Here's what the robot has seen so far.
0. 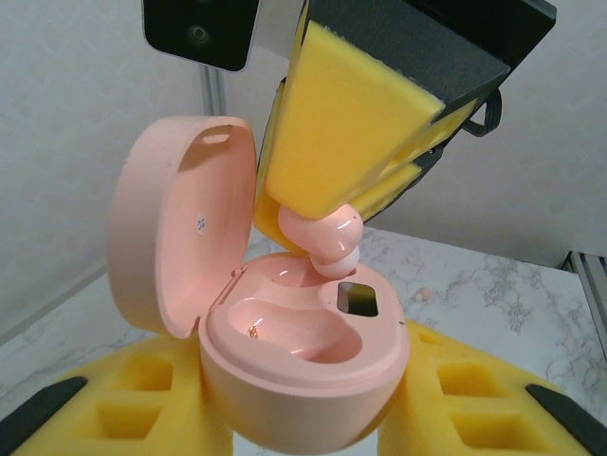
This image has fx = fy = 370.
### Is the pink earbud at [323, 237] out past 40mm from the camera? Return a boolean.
True

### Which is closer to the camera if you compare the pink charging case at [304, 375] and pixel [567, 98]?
The pink charging case at [304, 375].

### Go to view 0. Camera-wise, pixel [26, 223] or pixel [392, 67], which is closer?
Pixel [392, 67].

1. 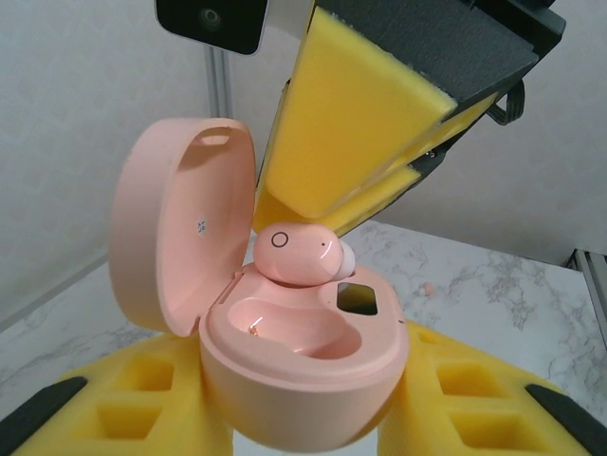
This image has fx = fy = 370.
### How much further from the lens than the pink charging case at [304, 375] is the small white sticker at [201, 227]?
28mm.

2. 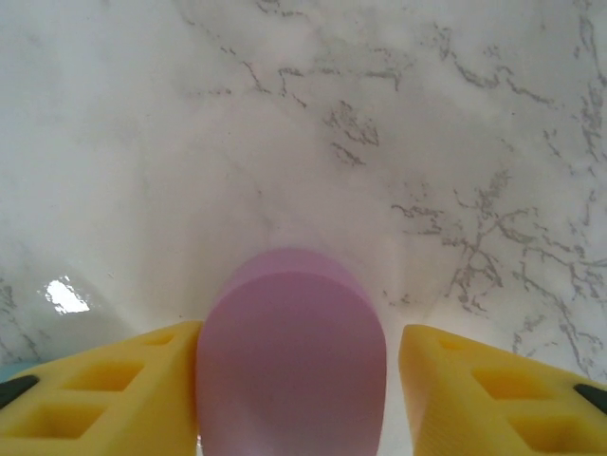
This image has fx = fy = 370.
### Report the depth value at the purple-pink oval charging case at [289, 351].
74mm.

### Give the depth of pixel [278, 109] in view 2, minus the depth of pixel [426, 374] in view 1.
26mm.

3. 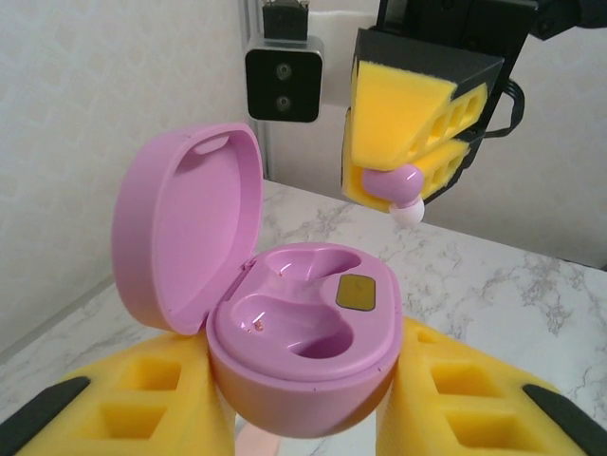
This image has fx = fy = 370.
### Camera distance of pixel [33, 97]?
433mm.

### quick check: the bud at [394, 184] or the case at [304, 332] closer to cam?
The case.

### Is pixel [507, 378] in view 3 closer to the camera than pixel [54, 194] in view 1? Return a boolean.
True

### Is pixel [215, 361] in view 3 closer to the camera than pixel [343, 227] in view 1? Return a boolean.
True

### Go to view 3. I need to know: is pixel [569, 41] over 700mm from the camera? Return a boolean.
False

